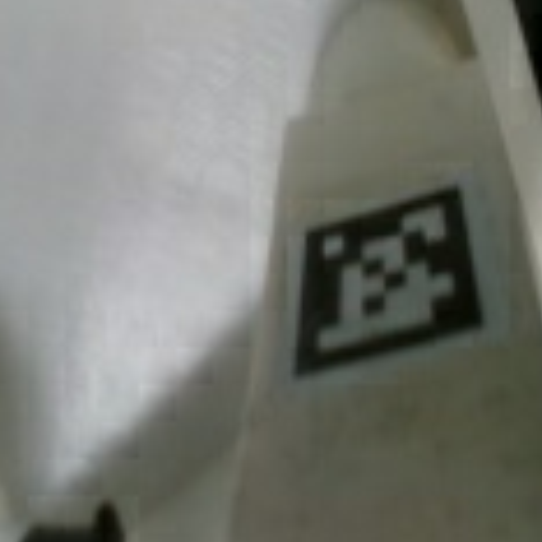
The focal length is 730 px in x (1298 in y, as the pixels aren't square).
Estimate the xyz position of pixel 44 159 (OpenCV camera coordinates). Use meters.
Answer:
(-0.046, -0.013, 0.153)

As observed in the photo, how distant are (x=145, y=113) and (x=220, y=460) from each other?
0.158ft

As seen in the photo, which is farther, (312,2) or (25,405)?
(25,405)

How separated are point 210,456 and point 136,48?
0.055 m

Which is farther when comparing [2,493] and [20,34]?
[2,493]

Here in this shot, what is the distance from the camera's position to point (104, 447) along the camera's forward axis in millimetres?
169

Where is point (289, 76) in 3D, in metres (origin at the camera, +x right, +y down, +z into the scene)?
(0.004, -0.022, 0.143)

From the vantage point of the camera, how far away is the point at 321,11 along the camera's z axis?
0.139m

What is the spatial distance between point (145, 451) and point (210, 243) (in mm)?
33

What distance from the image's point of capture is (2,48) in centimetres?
14.7

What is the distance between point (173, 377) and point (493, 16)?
0.083 m

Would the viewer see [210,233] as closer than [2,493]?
Yes

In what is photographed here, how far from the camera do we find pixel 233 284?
0.513 feet

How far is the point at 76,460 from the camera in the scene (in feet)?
0.561

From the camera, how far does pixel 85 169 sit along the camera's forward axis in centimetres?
15.3

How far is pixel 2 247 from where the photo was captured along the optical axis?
15.9cm

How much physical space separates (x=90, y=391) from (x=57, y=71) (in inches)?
1.63

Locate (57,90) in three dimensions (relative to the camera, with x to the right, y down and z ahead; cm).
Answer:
(-4.2, -2.0, 14.9)

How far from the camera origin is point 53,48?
0.147 metres

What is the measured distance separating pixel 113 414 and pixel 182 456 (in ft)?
0.053

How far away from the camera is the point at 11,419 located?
0.170 meters
